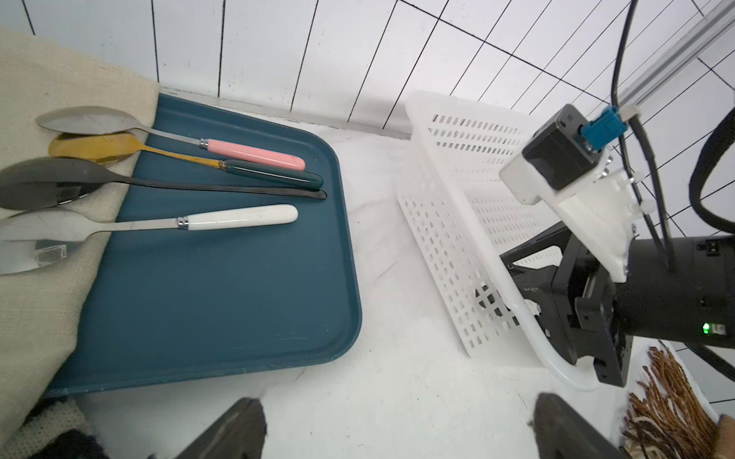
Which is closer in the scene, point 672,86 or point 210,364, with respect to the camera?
point 210,364

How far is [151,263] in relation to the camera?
0.705ft

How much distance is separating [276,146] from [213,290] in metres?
0.16

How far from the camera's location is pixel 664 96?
20.98 inches

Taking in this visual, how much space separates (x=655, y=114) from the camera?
0.55 meters

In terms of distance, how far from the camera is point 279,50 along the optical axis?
0.34 m

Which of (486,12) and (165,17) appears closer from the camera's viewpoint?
(165,17)

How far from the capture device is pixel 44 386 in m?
0.15

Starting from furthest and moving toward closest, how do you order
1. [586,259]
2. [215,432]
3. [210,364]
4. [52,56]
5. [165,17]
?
[165,17], [52,56], [210,364], [586,259], [215,432]

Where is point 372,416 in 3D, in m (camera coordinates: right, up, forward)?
(0.004, -0.130, 0.226)

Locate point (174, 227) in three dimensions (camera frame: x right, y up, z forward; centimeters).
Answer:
(-13.7, 0.1, 22.5)

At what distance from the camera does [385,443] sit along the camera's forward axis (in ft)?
0.72

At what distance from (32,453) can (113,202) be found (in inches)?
5.36

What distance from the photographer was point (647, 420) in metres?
0.34

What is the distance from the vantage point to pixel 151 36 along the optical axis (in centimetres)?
30.1

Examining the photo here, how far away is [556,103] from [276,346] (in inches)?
23.65

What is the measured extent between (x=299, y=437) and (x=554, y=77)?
0.59m

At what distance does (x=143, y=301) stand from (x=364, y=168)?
0.806 feet

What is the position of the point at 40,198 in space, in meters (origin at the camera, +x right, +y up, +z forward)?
(-0.198, 0.017, 0.194)

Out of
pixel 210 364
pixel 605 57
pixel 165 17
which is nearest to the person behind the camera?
pixel 210 364

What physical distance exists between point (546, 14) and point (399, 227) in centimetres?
34.4

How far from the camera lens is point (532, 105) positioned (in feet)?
1.75

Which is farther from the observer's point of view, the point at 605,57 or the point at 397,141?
the point at 605,57
